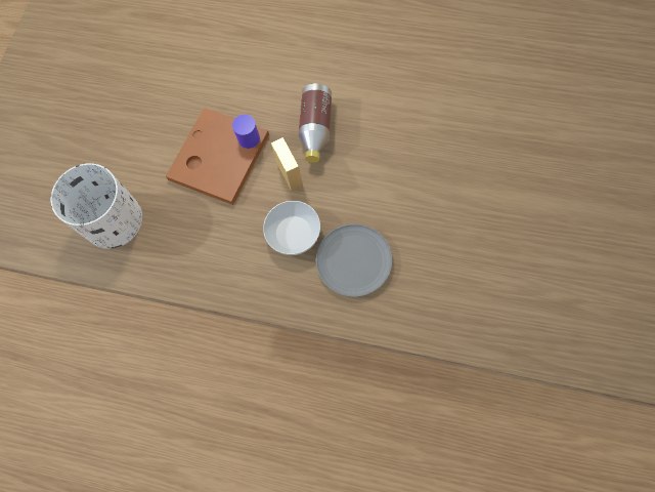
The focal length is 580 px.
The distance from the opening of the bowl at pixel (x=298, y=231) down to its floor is 3.3 centimeters.
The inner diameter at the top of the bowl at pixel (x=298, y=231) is 11.3 centimeters.
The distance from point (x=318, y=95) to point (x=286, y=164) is 18.8 centimeters.
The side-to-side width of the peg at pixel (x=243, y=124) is 4.8 centimeters.
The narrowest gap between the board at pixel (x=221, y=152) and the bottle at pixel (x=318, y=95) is 7.1 centimeters.
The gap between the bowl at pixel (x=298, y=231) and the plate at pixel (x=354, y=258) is 1.2 centimeters.
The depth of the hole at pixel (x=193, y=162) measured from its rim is 1.1 centimeters.
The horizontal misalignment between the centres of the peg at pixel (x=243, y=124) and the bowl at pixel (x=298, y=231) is 23.7 centimeters.
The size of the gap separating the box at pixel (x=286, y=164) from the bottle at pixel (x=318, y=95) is 2.7 centimeters.
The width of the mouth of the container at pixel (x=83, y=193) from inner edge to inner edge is 12.4 centimeters.
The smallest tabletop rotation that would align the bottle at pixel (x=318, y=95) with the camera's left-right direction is 87°.
